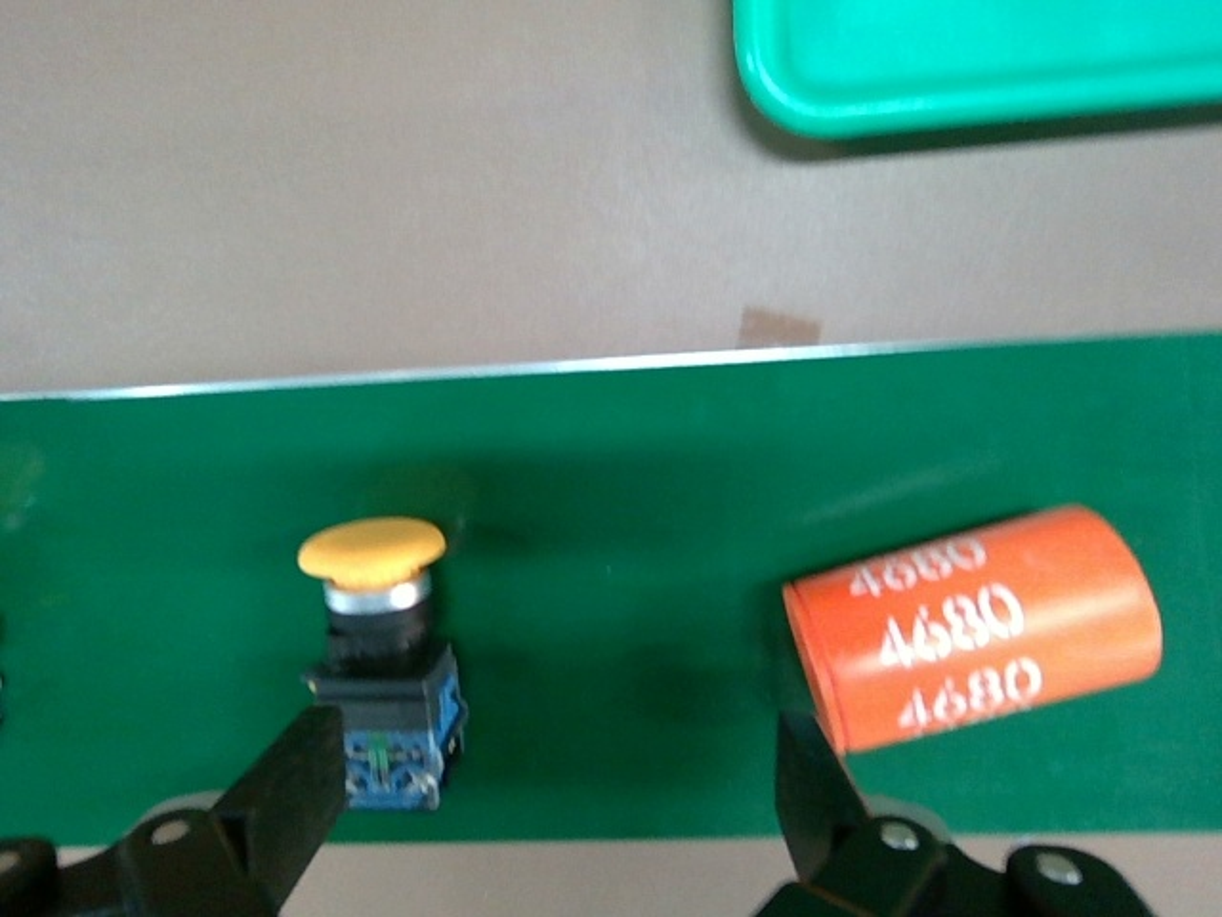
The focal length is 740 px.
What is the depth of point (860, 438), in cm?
20.6
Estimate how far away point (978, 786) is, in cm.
22.0
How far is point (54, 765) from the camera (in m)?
0.235
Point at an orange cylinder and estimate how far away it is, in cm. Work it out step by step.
Location: (1024, 612)
Edge pixels: (806, 670), (1144, 582)
Size in the image = sqrt((1144 - 806)^2 + (670 - 582)^2) = 349 px
Actual size ≈ 8.7 cm
Distance from the camera = focal length * actual size / size in the image = 740 * 8.7 / 349 = 18.4 cm
